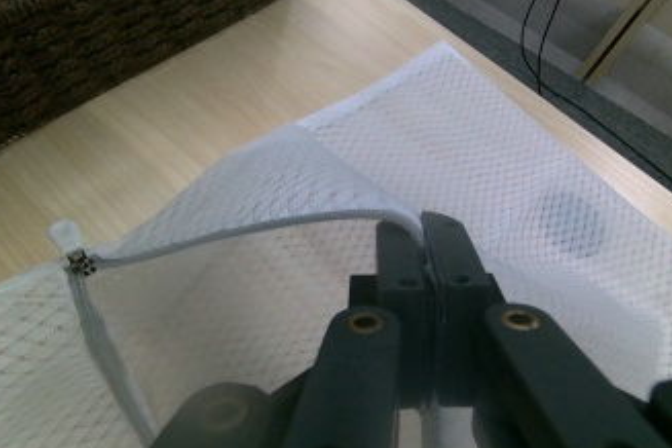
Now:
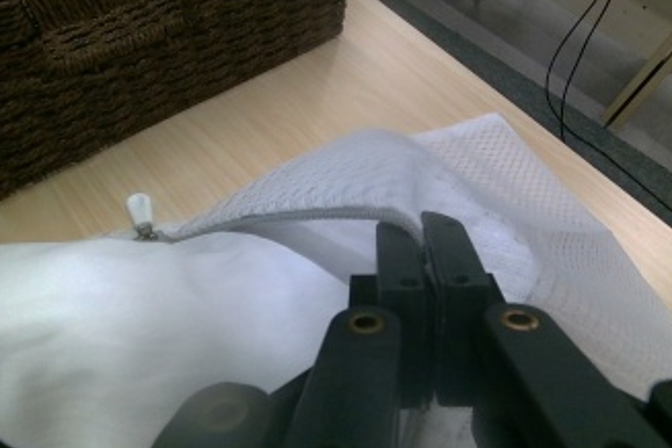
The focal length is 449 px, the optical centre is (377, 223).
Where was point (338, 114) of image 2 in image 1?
[294, 83]
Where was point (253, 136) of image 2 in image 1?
[196, 115]
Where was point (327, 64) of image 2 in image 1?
[279, 26]
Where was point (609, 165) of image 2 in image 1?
[587, 121]
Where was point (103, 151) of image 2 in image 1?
[13, 143]
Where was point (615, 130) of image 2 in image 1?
[592, 84]
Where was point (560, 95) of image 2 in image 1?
[535, 51]
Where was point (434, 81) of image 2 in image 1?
[403, 39]
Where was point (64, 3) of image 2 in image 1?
out of view
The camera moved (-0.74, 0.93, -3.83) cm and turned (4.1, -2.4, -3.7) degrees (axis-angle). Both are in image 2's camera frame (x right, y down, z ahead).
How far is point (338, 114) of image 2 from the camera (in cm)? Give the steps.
Same point in image 1: (294, 83)
Lens distortion: small
With the camera's turn undone = (294, 83) rotated by (-4.1, 2.4, 3.7) degrees = (323, 114)
Parallax in x = 323 - 338 = -15 px
Pixels from centre = 323 - 377 = -54 px
Depth = (focal length × move right - pixels from centre × move ahead) / parallax = (449 × (-0.74) - (-54) × (-3.83)) / (-15) = (-332.26 - 206.82) / (-15) = -539.08 / (-15) = 35.9 cm
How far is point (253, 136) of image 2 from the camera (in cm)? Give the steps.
Same point in image 1: (196, 115)
Lens distortion: small
With the camera's turn undone = (196, 115) rotated by (-4.1, 2.4, 3.7) degrees = (226, 139)
Parallax in x = 226 - 253 = -27 px
Pixels from centre = 226 - 377 = -151 px
Depth = (focal length × move right - pixels from centre × move ahead) / parallax = (449 × (-0.74) - (-151) × (-3.83)) / (-27) = (-332.26 - 578.33) / (-27) = -910.59 / (-27) = 33.7 cm
